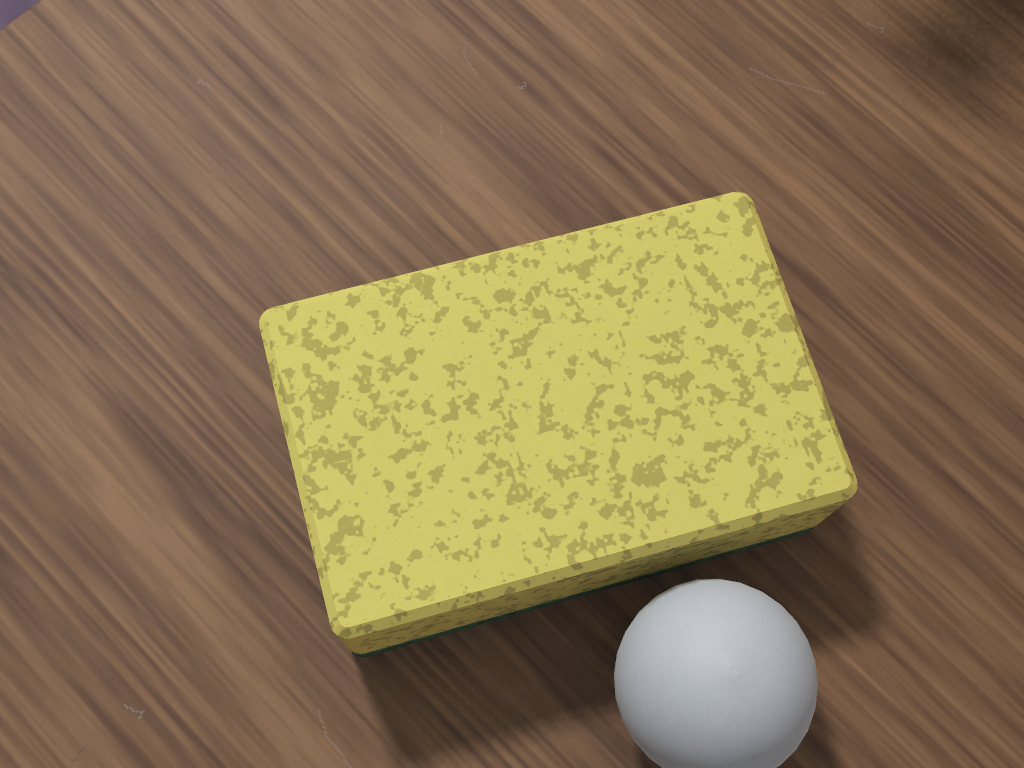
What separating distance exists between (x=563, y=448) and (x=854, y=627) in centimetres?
8.6

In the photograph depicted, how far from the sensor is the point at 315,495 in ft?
0.870

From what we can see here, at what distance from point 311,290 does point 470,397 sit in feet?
0.227

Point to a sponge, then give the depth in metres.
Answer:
(551, 421), 0.271 metres

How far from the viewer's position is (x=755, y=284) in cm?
28.2

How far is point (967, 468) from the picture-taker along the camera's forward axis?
311mm

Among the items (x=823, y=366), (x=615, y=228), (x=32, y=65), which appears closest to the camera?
(x=615, y=228)

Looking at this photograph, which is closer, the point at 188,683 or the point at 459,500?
the point at 459,500

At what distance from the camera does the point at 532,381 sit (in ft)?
0.899

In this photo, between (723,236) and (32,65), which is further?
(32,65)

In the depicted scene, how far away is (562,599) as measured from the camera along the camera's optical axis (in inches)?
11.57

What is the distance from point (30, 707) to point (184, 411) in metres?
0.076

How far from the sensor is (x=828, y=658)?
29.6 cm

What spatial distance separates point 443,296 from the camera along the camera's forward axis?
27.9 cm

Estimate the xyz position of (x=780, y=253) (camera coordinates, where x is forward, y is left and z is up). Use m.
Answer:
(0.327, -0.069, 0.033)

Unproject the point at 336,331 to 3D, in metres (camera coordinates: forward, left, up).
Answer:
(0.276, 0.038, 0.011)

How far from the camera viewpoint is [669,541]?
0.265m

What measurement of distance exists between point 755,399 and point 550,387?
0.144ft
